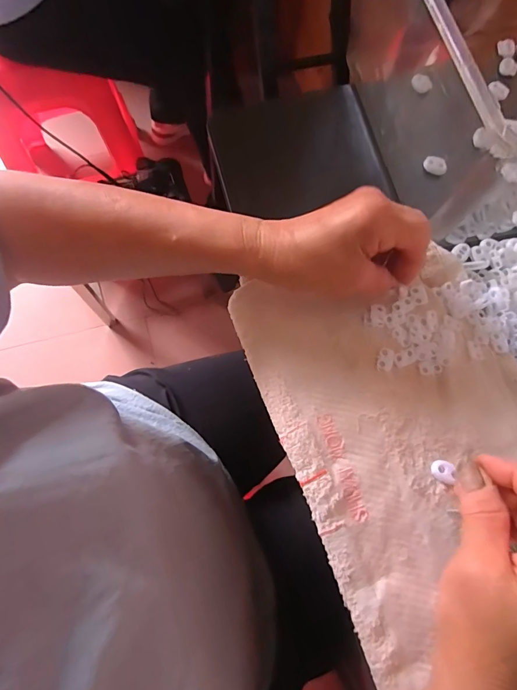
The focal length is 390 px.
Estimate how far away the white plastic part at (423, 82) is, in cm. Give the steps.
Opposite edges: (411, 84), (432, 84)
Actual size: about 2.3 cm
Size in the image = 432 - 411 = 21 px
Distance from the camera = focal length * actual size / size in the image = 390 * 2.3 / 21 = 42.7 cm
